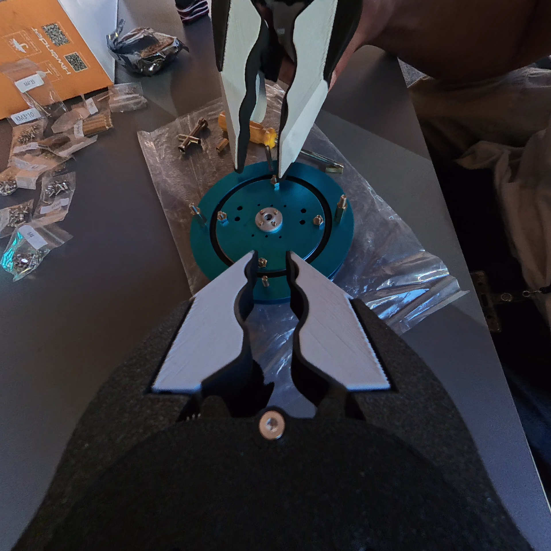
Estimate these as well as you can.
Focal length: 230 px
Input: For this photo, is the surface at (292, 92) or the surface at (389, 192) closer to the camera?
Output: The surface at (292, 92)
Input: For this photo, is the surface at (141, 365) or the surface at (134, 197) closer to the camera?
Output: The surface at (141, 365)
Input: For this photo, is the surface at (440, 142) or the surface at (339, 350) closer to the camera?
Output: The surface at (339, 350)
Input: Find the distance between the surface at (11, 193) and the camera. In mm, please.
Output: 249 mm
